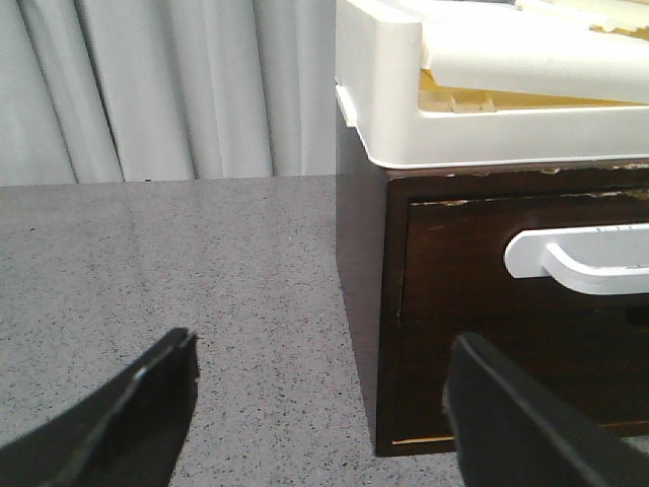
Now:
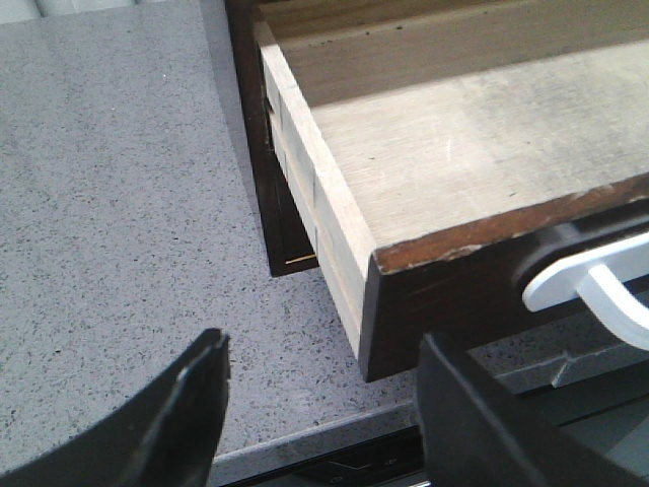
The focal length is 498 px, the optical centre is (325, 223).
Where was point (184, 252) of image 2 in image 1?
[289, 411]
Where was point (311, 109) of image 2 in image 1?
hidden
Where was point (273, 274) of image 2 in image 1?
[377, 453]
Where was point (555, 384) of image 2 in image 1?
out of view
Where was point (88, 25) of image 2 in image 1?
[232, 189]
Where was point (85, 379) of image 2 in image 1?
out of view
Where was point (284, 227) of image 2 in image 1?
[399, 404]
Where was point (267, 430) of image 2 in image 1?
out of view
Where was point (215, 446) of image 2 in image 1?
on the gripper
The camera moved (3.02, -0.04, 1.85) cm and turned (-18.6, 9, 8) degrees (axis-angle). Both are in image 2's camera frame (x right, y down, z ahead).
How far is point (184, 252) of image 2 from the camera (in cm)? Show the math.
Same point in image 1: (289, 411)
Lens distortion: small
Corrected for the turn = (289, 411) rotated by (18.6, -9, -8) degrees = (228, 252)
Parallax in x = 228 − 184 = 44 px
Pixels from centre = 228 − 325 = -97 px
Depth = (focal length × move right − pixels from centre × move ahead) / parallax = (498 × 3.02 − (-97) × 1.85) / 44 = (1503.96 − (-179.45)) / 44 = 1683.41 / 44 = 38.3 cm
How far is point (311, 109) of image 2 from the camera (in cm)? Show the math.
Same point in image 1: hidden, so can't triangulate
Estimated depth ≈ 28.7 cm
